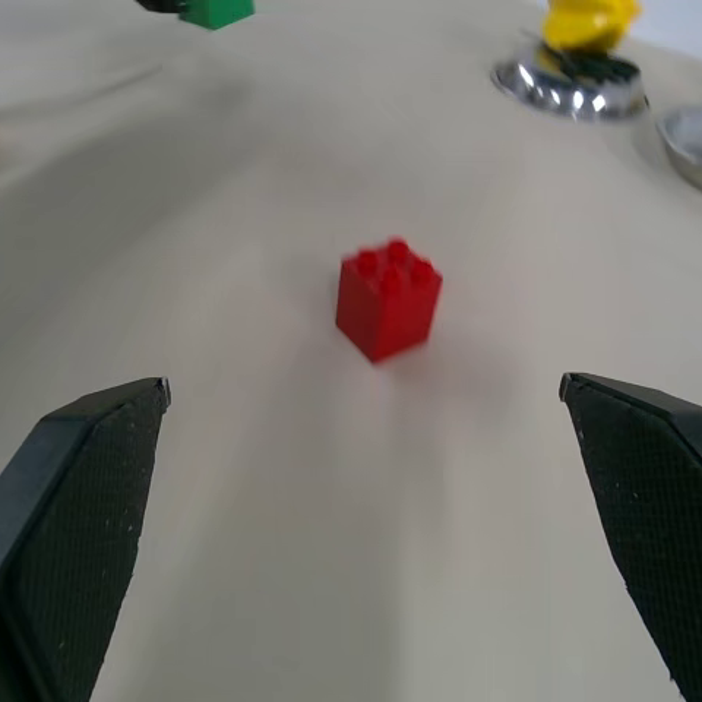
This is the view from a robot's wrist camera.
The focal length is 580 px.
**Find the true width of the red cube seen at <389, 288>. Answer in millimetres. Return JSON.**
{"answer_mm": 51}

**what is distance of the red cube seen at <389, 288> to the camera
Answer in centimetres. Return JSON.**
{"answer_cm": 23.0}

